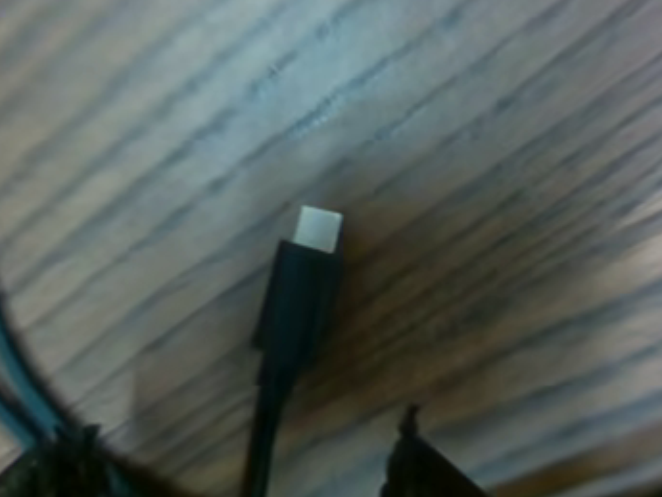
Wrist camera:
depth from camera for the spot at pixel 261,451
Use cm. 11.8
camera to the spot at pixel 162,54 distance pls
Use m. 0.116
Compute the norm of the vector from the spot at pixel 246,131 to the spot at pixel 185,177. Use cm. 1.5
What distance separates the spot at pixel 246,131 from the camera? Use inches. 4.6
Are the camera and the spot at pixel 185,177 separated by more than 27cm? no
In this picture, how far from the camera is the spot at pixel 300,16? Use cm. 11.4
